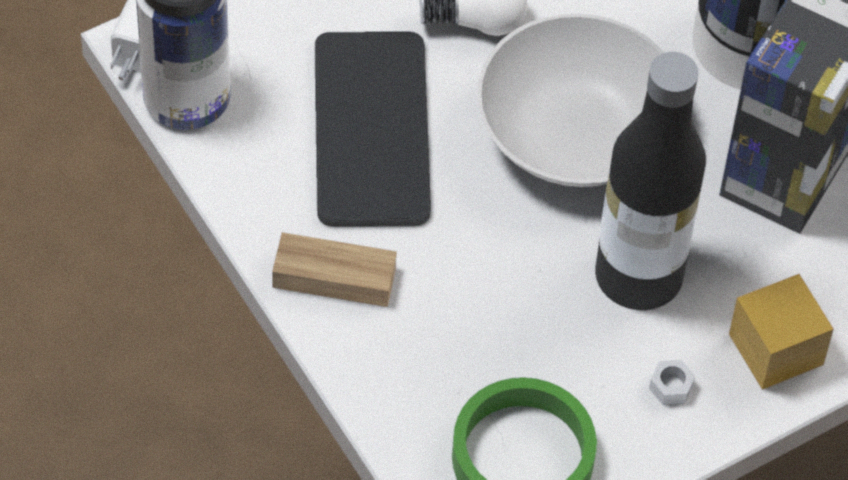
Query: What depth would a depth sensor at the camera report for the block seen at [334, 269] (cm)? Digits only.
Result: 206
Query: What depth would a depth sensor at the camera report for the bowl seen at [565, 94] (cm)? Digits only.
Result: 216
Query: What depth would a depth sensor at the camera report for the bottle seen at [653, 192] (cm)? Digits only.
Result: 196
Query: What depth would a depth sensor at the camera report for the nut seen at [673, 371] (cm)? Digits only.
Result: 204
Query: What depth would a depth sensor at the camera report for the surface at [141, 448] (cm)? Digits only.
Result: 294
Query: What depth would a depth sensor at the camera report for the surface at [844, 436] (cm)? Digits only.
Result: 297
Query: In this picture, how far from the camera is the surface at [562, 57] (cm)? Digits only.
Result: 217
